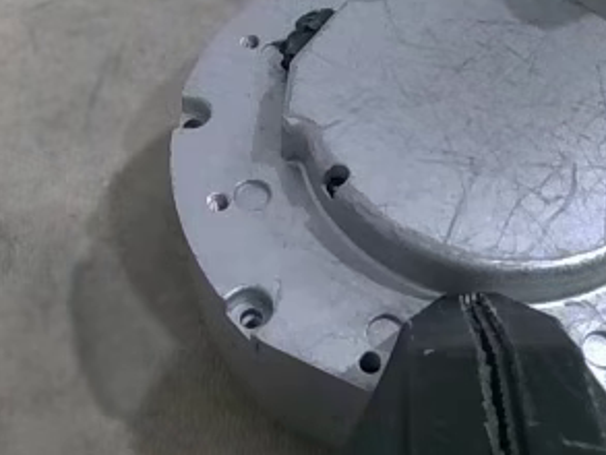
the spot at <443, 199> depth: 4.1 in
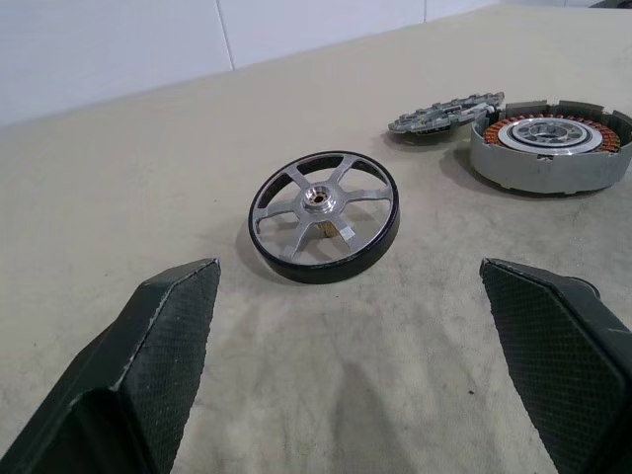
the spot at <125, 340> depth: 2.5 in
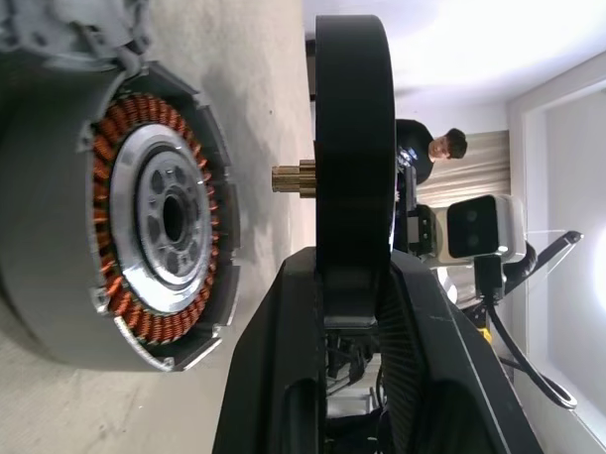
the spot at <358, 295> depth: 3.4 in
